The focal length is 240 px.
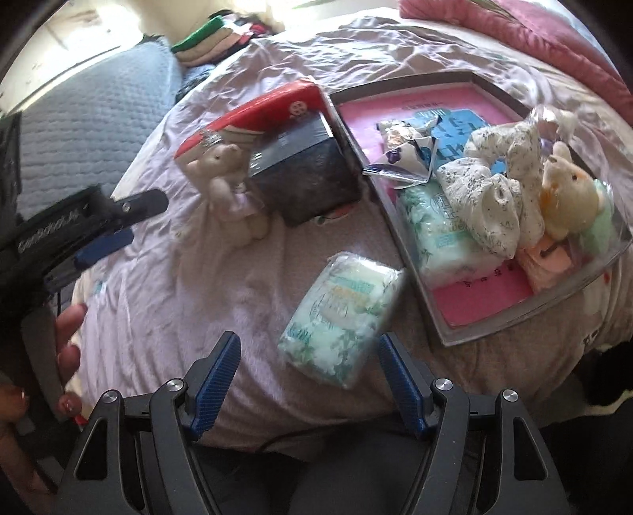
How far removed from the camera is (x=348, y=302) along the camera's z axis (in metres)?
0.135

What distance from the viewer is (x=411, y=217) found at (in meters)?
0.142

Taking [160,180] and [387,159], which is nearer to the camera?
[387,159]

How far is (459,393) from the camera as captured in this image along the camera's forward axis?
0.064 metres

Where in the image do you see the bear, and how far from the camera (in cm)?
(230, 186), 19.3 cm

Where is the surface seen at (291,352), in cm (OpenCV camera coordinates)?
(-1.2, 4.8, 13.9)

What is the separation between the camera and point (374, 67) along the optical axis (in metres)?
0.315

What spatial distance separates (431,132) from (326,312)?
21.5 cm

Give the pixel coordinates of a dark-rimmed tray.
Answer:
(454, 337)

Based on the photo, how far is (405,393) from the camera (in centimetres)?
7.6

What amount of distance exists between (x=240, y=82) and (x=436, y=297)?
25.86 inches

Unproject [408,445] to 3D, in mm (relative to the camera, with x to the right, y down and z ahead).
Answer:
(58, 105, 111)

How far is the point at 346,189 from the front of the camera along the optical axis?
19.8cm

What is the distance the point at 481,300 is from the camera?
12.4 cm

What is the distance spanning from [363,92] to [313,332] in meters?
0.293

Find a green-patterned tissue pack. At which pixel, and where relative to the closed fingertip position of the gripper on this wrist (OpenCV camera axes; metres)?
(340, 321), offset (0.014, -0.009, 0.002)

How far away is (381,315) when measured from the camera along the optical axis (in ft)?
0.411

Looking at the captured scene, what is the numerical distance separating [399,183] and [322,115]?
0.094m

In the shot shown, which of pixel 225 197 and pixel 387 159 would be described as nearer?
pixel 387 159

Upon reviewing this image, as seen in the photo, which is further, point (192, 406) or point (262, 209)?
point (262, 209)

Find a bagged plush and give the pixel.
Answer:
(565, 198)
